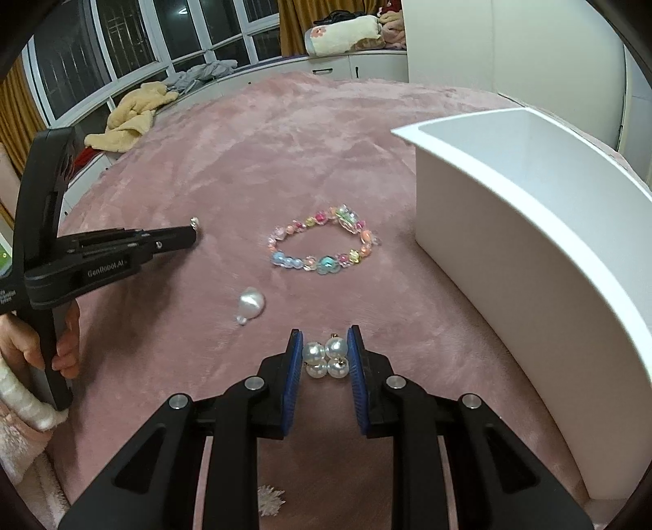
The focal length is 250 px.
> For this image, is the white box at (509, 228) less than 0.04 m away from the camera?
No
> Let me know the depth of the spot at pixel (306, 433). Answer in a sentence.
That's 0.119 m.
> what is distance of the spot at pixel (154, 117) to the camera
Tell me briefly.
Approximately 1.052 m.
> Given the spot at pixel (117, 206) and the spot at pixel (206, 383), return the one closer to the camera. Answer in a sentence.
The spot at pixel (206, 383) is nearer.
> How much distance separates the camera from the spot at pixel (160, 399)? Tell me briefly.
Approximately 0.132 m.
